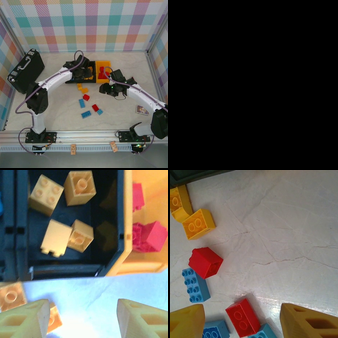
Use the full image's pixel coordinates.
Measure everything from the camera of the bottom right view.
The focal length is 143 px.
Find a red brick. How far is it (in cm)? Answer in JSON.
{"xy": [206, 262], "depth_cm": 21.0}
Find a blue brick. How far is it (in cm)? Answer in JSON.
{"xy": [195, 285], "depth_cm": 24.9}
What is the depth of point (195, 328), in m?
0.076
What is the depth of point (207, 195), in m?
0.229
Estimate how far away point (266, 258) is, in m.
0.198
